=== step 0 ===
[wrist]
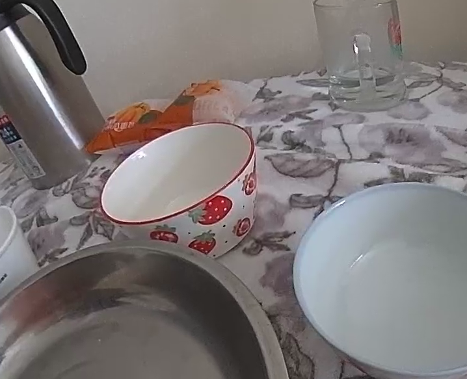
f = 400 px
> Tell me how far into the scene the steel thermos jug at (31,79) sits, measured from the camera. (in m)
about 0.417m
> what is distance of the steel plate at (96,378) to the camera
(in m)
about 0.197m
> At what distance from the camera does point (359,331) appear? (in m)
about 0.183m
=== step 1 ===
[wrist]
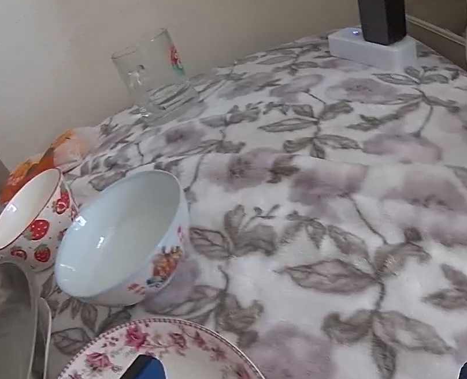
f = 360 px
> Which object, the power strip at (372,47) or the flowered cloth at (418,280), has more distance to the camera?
the power strip
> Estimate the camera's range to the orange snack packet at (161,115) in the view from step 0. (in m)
about 0.441m
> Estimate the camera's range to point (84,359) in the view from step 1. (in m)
about 0.206m
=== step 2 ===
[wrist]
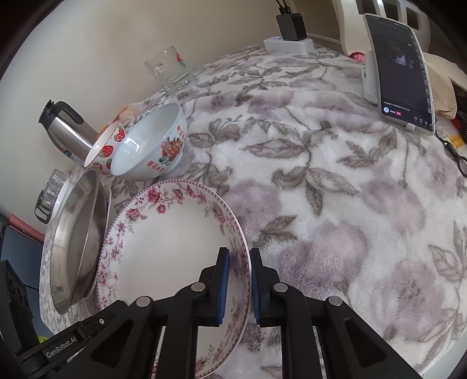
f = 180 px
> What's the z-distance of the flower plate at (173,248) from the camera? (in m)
about 0.155m
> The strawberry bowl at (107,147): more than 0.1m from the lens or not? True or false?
true
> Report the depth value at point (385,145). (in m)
about 0.118m
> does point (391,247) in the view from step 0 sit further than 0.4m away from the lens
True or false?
false
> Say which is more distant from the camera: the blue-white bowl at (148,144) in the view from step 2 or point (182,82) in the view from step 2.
point (182,82) in the view from step 2
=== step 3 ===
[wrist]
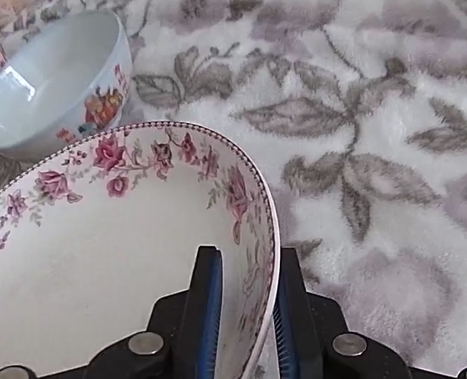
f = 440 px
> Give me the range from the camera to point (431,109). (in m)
about 0.193m
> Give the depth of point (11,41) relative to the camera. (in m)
about 0.408m
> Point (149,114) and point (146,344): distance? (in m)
about 0.207m
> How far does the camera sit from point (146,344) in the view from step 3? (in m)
about 0.080m
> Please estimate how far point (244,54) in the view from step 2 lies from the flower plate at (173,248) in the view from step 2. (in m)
about 0.469m
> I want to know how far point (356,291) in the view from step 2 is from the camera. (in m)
about 0.090m
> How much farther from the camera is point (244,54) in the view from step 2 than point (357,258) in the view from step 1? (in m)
0.128m
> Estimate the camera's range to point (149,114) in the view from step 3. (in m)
about 0.269m
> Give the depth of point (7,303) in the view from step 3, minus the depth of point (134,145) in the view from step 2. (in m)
-0.036m
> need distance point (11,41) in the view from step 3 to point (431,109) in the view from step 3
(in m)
about 0.414m
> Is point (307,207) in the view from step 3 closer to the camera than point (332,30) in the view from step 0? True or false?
true
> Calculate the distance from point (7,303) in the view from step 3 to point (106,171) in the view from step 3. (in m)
about 0.079m
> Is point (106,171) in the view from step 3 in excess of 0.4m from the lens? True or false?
false
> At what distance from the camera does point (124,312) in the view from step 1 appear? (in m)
about 0.256m
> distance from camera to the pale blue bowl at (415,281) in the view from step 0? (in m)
about 0.190m
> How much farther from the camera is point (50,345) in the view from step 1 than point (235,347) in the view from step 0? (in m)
0.097m
